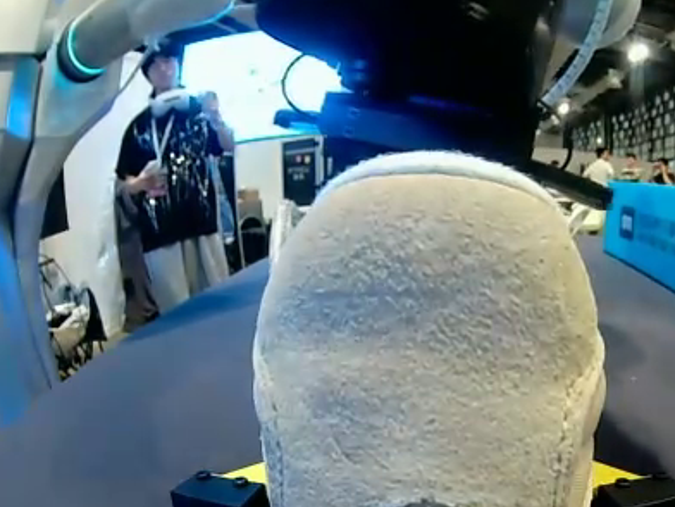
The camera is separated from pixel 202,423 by 18.9 cm.
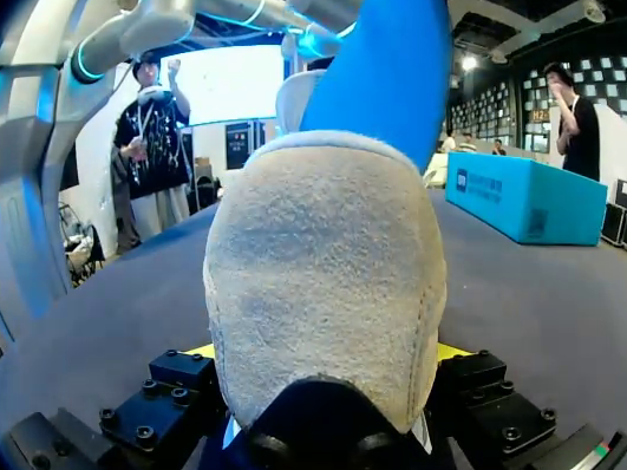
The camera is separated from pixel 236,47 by 146.9 cm.
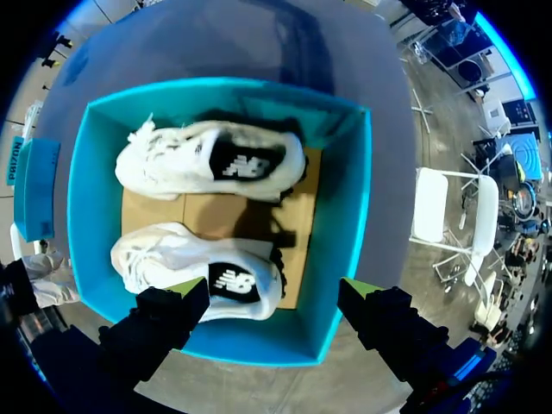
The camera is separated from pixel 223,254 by 20.0 cm.
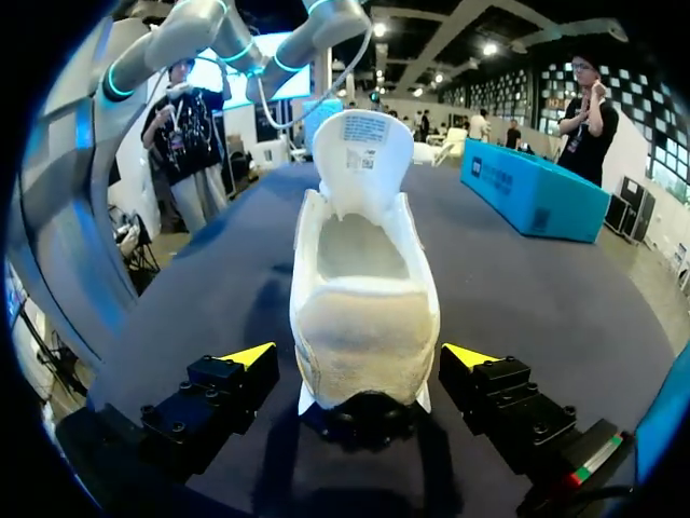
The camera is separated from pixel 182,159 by 90.2 cm.
